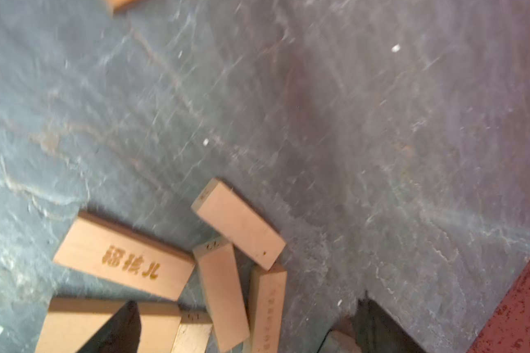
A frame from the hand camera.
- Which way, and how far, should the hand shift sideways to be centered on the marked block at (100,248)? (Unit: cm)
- Left: 8.0 centimeters
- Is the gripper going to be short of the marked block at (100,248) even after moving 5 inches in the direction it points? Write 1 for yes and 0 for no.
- 0
